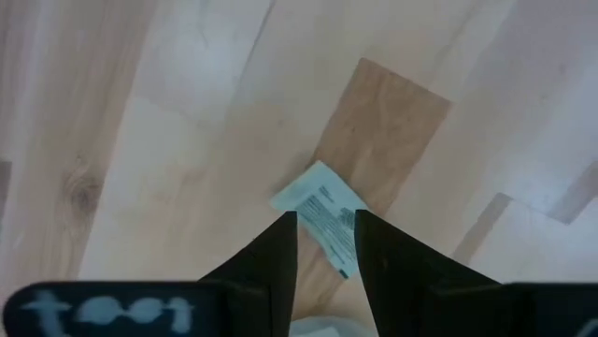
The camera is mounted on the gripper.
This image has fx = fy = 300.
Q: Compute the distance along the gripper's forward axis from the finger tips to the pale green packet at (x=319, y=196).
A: 1.6 in
